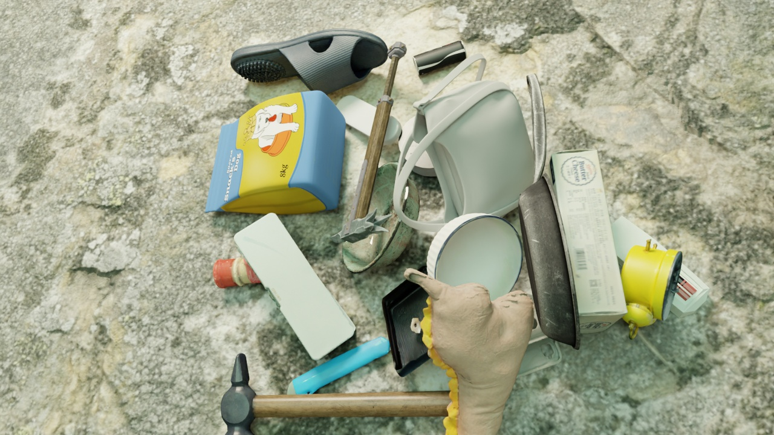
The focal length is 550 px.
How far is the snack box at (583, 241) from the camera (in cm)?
68.7
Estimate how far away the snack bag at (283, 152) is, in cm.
82.3
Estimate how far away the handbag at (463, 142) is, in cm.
69.5
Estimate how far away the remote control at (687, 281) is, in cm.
69.8
